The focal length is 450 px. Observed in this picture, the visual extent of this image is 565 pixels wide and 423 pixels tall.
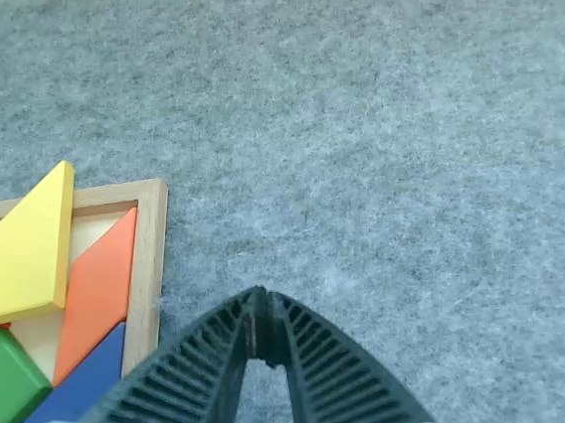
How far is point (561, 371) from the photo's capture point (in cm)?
14.5

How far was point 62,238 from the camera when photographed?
191 millimetres

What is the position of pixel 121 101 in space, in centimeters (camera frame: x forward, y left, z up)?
(24.1, 8.5, 5.8)

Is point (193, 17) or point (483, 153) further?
point (193, 17)

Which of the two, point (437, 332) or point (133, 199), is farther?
point (133, 199)

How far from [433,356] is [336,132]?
106 millimetres

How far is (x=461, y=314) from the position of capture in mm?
159

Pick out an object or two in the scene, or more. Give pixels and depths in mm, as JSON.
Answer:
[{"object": "worktop", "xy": [414, 126], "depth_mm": 202}]

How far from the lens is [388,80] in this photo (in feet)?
0.71

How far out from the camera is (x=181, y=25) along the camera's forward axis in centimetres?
26.2

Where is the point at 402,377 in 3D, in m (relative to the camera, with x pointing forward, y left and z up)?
(0.154, -0.041, -0.058)

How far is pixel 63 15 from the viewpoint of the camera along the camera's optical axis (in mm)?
285

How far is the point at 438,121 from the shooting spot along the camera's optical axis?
0.659 feet

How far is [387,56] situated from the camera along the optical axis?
224 mm

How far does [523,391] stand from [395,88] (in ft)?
0.46

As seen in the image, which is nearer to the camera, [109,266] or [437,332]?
[437,332]

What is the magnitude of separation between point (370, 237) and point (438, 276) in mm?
30

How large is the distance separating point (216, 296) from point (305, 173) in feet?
0.22
